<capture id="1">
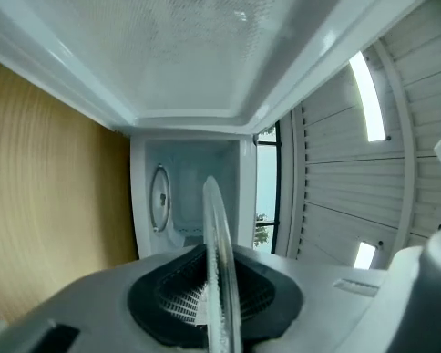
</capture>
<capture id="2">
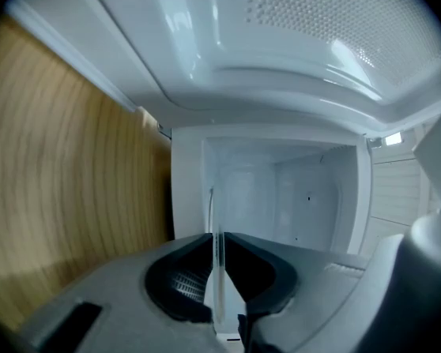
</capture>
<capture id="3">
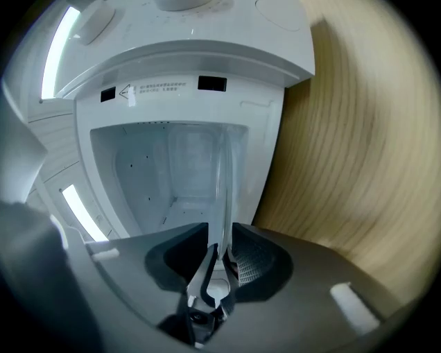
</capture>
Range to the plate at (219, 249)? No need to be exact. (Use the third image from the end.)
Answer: 10 cm
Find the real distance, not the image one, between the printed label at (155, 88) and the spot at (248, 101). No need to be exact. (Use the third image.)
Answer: 7 cm
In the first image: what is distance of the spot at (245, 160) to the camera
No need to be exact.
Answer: 25 cm
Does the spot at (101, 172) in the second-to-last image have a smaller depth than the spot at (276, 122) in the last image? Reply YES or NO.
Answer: YES
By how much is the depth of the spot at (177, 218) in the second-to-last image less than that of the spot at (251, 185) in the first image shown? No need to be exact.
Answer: 18 cm
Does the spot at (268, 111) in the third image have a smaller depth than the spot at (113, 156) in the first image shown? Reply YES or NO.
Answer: YES
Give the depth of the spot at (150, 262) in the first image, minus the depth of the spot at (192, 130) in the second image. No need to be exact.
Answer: -3 cm
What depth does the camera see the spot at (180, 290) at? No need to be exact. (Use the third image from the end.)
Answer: 7 cm
